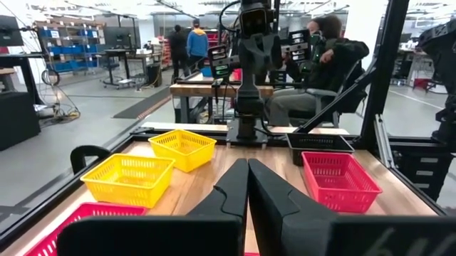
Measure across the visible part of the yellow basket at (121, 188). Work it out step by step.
Physical span ≈ 16.3 cm
Edge pixels: (87, 173), (168, 184)
Span in the image = √((168 - 87)² + (184 - 173)²) = 82 px
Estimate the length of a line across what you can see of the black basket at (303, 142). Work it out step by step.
Physical span ≈ 16.3 cm
Edge pixels: (291, 150), (353, 150)
Span in the image = 353 - 291 = 62 px
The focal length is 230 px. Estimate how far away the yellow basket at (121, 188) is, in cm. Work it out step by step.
Distance from the camera = focal length · physical span / span in the image = 230 · 16.3 / 82 = 45.7 cm
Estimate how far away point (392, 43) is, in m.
0.591
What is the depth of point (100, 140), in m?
2.828
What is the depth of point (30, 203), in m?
1.726
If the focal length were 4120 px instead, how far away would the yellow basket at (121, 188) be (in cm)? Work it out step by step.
Distance from the camera = focal length · physical span / span in the image = 4120 · 16.3 / 82 = 819.0 cm
